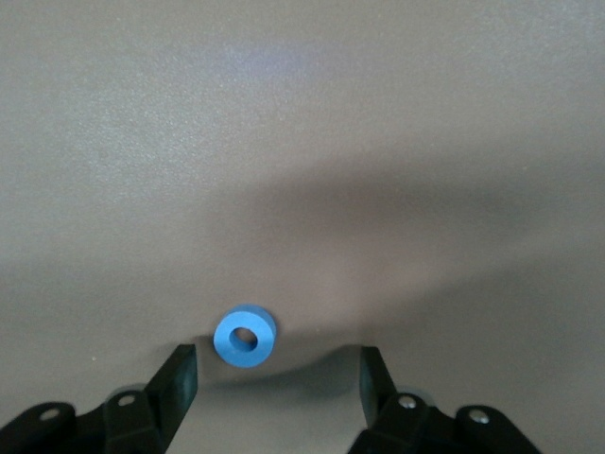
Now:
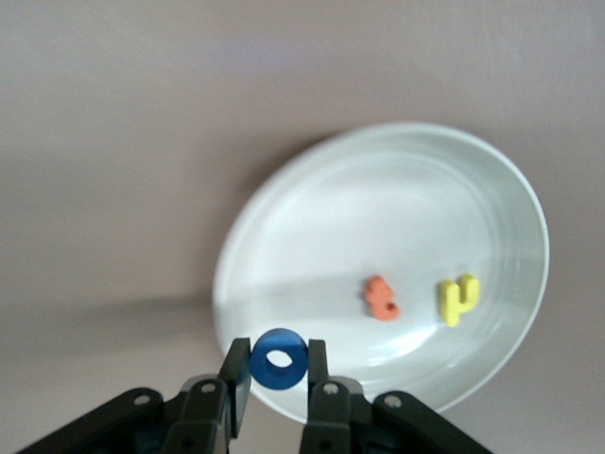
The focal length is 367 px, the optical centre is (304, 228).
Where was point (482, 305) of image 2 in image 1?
out of view
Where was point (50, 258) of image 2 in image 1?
[549, 162]
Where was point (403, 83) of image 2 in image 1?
out of view
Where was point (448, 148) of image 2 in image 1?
out of view
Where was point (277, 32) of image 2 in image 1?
out of view
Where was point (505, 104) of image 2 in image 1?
out of view
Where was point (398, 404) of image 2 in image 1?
on the gripper
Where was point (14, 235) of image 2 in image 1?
[507, 133]
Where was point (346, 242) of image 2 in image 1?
out of view
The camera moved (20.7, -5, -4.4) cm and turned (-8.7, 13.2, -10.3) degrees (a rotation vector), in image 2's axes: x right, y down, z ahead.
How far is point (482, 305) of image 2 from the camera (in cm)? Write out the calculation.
In image 1: out of view, so can't triangulate
Estimated depth ≈ 24.3 cm
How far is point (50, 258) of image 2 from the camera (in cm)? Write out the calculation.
In image 1: (549, 162)
Lens distortion: small
Corrected for the turn = (549, 162) rotated by (8.7, -13.2, 10.3) degrees = (458, 148)
Shift in x = 458 - 50 = 408 px
Pixels from centre = 458 - 304 = 154 px
Depth = (focal length · move right - pixels from centre · move ahead) / shift = (367 · 20.7 - 154 · (-4.4)) / 408 = (7596.9 - (-677.6)) / 408 = 8274.5 / 408 = 20.3 cm
